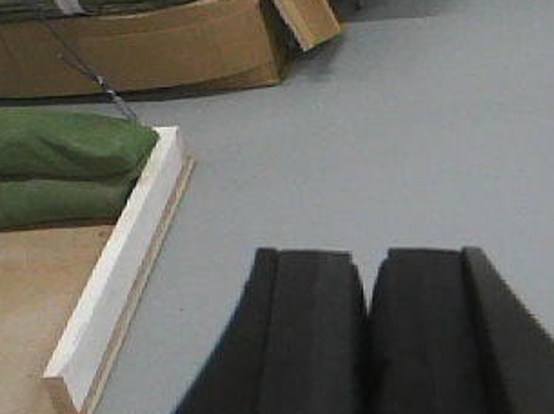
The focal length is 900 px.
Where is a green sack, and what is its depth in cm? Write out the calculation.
Position in the image: (24, 140)
Opposite edges: (18, 107), (20, 176)
Size in pixels = √((20 − 18)² + (176 − 107)²) = 69 px
True size ≈ 13.4 cm
Distance = focal length × true size ÷ size in pixels = 900 × 13.4 ÷ 69 = 174.8 cm
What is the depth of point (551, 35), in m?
2.167
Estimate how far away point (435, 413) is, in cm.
10.3
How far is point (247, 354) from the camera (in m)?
0.112
